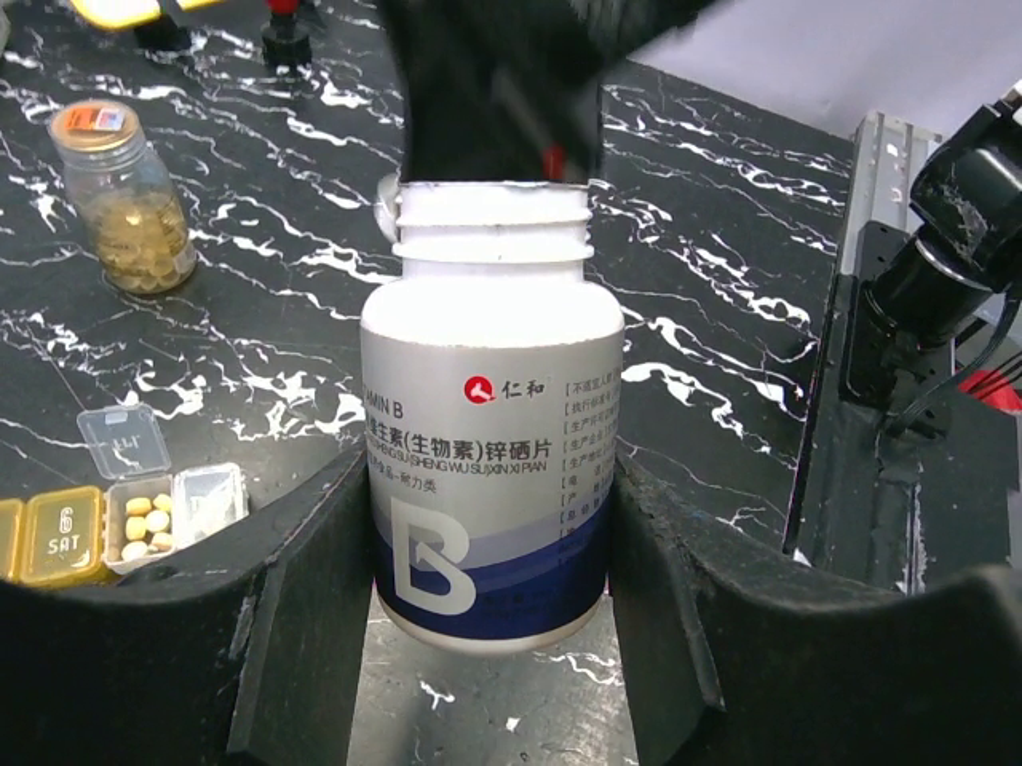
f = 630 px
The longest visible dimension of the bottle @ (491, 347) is 8.5 cm.
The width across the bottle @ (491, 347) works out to 4.6 cm.
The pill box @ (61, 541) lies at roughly 25.5 cm from the camera.
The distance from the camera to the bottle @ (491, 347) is 9.9 cm.
